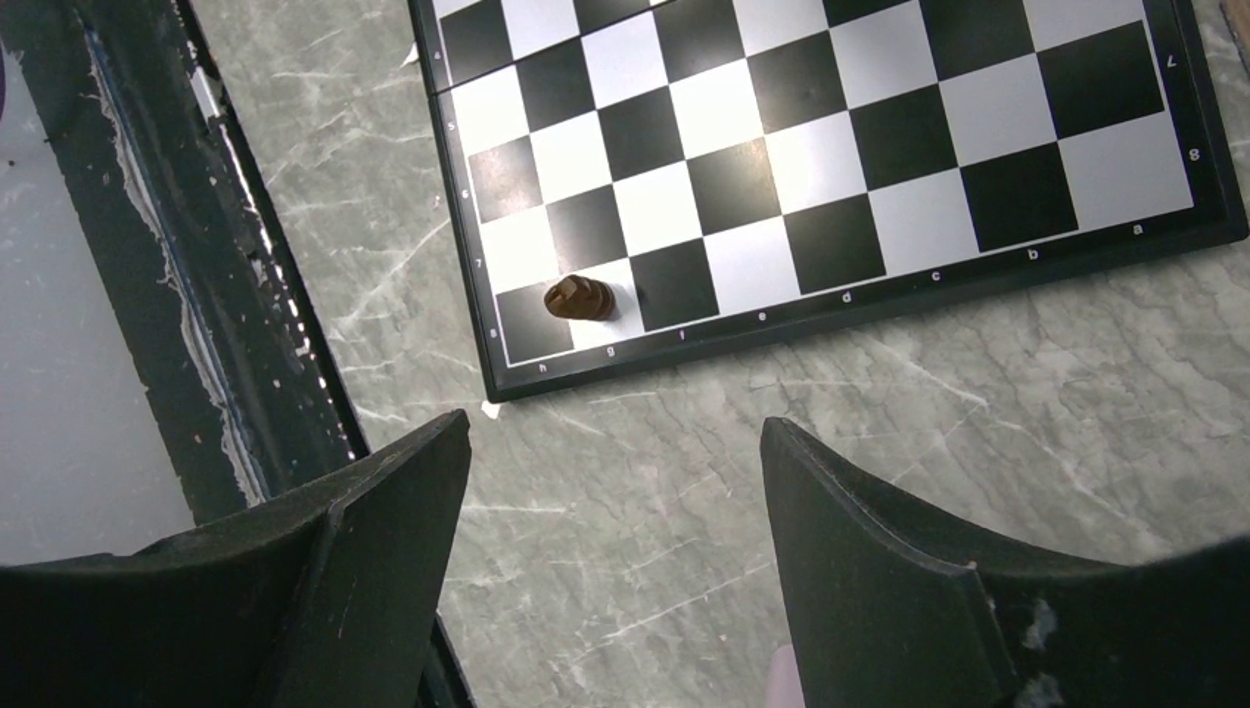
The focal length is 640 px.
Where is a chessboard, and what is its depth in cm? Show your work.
Location: (809, 165)
Edges: (450, 202), (1202, 47)
Span in the image = sqrt((1202 - 450)**2 + (202 - 47)**2) = 768 px
Real span ~ 28.0 cm
Depth = focal length * real span / span in the image = 640 * 28.0 / 768 = 23.3 cm
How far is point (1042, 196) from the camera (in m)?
0.219
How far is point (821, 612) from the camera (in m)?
0.097
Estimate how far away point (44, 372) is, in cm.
38.6
